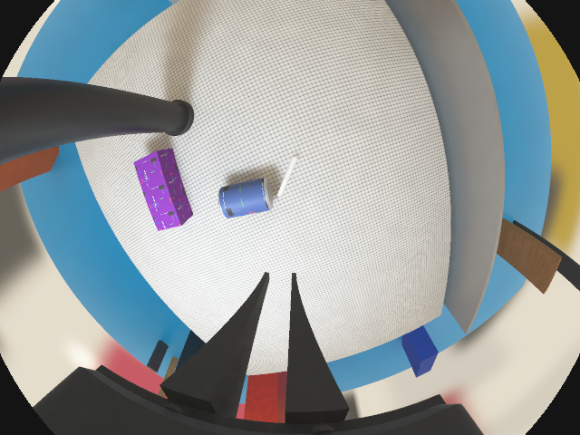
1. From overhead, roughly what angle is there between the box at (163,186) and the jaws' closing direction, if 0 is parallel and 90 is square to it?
78 deg
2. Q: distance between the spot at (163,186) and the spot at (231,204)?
0.170 m
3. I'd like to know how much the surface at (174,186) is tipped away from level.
90 deg
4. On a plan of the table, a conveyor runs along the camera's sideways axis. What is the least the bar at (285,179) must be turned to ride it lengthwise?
67 deg
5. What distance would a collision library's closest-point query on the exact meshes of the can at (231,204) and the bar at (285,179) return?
0.012 m
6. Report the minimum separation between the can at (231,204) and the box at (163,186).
0.109 m
